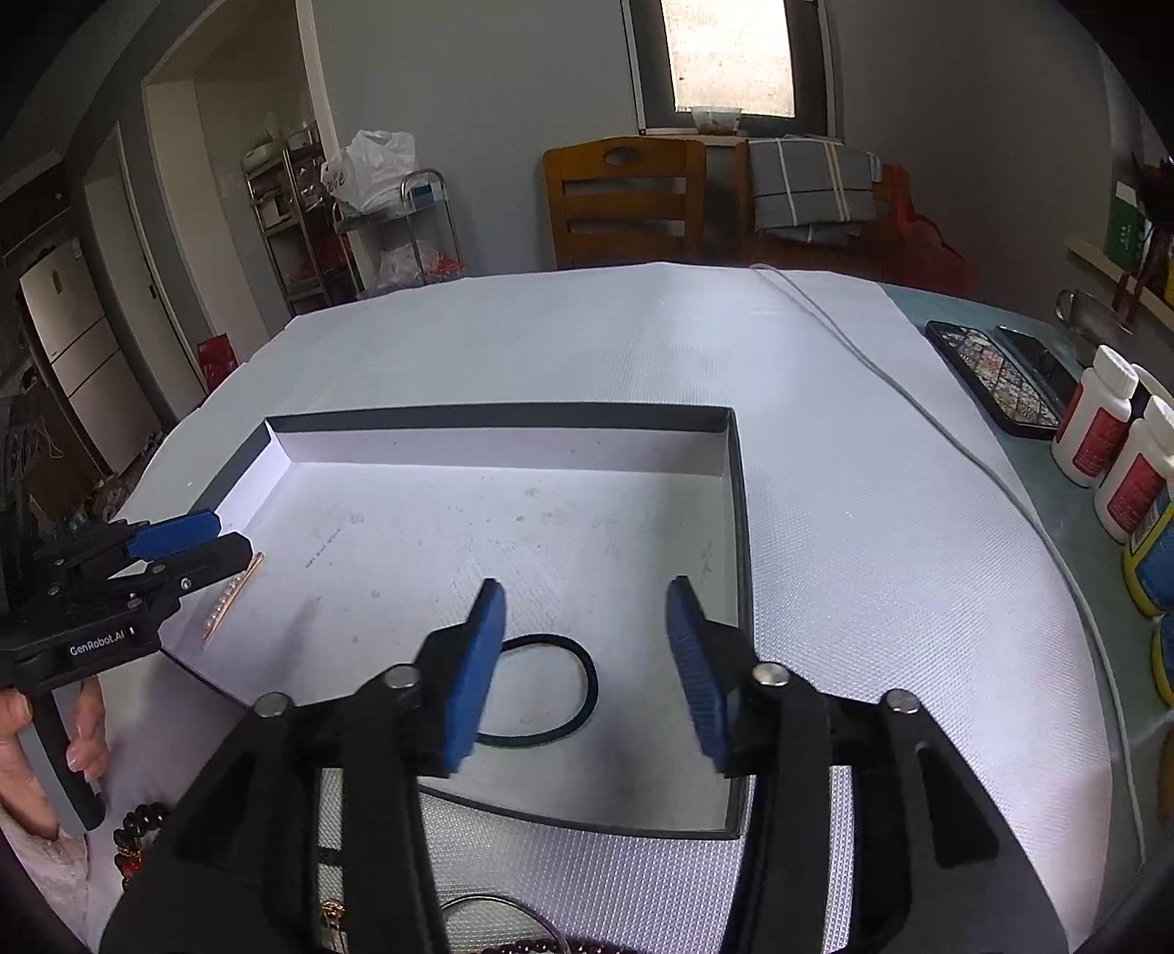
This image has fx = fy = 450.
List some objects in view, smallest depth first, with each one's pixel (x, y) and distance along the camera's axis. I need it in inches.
shallow white box: [376, 531], 8.6 in
wooden chair: [875, 254], 30.7 in
white plastic bag: [368, 174], 32.7 in
metal rack cart: [423, 189], 37.1 in
wooden chair: [618, 199], 38.1 in
white plastic bag: [398, 266], 40.3 in

